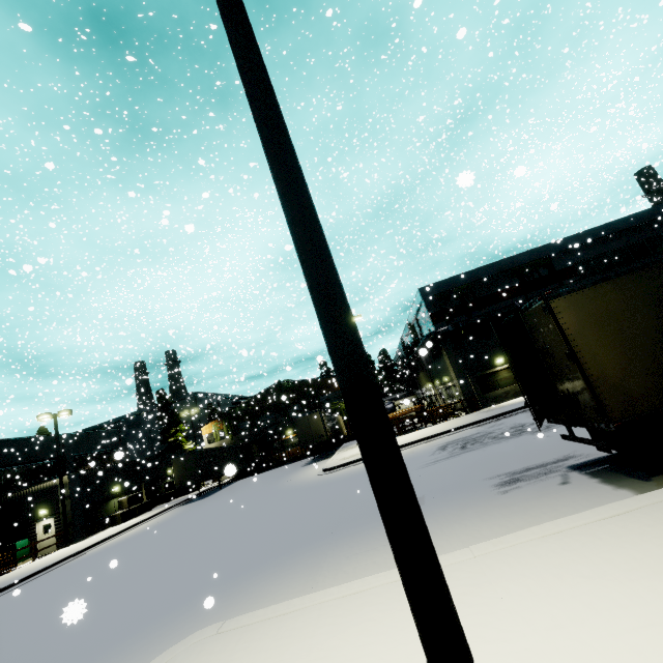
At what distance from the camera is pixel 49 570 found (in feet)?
59.0

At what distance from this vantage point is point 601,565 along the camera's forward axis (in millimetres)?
4012

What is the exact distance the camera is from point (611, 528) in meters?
4.68

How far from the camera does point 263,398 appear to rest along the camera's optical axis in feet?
152

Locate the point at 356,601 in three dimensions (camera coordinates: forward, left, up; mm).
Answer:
(4949, -379, -4029)

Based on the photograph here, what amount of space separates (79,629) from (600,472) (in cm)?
1302

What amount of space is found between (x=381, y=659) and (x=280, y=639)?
1739 millimetres

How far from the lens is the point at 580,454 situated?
9023 millimetres

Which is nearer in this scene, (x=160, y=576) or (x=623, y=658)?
(x=623, y=658)

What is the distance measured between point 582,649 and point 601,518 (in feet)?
8.81

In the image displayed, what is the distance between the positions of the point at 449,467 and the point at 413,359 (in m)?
25.0

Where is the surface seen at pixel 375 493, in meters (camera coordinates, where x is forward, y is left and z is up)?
(1.49, -0.20, -0.73)

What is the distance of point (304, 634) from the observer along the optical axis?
4559mm

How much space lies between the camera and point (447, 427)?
21469mm

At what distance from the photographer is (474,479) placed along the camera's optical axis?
986 cm

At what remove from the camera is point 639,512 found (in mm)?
4859

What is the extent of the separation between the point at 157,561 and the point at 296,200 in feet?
50.5

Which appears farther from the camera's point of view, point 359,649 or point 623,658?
point 359,649

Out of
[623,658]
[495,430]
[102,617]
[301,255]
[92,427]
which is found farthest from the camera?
[92,427]

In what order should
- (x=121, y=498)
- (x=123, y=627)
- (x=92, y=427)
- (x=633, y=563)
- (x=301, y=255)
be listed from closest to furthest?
(x=301, y=255) → (x=633, y=563) → (x=123, y=627) → (x=121, y=498) → (x=92, y=427)

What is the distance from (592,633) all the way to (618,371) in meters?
4.82

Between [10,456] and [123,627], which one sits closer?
[123,627]

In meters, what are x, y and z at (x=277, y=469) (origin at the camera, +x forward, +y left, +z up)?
(34.00, 5.58, -14.18)
